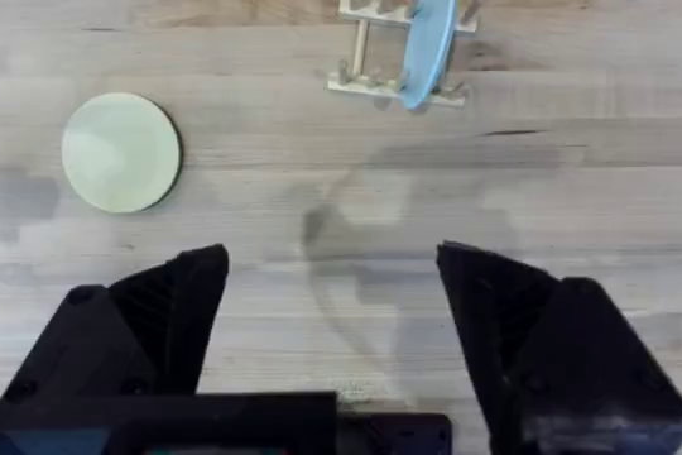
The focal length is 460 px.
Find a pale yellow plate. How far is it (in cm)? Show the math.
Pixel: (119, 138)
Edges: (62, 153), (179, 153)
Size in the image = 179 - 62 = 117 px
True size ~ 11.7 cm
Distance from the camera = focal length * true size / size in the image = 460 * 11.7 / 117 = 46.0 cm
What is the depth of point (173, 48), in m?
0.45
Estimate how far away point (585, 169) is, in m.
0.44
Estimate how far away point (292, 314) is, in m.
0.46
